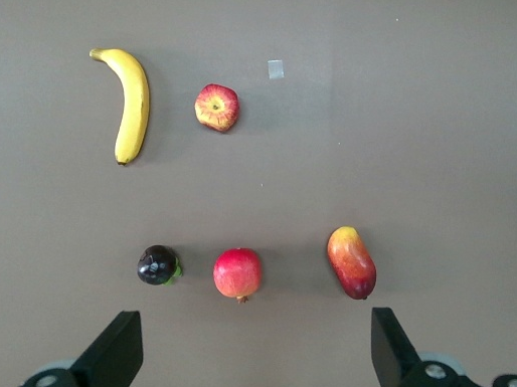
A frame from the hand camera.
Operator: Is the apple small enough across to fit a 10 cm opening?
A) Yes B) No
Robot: A
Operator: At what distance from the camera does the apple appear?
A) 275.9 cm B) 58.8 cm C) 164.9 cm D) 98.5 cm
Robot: B
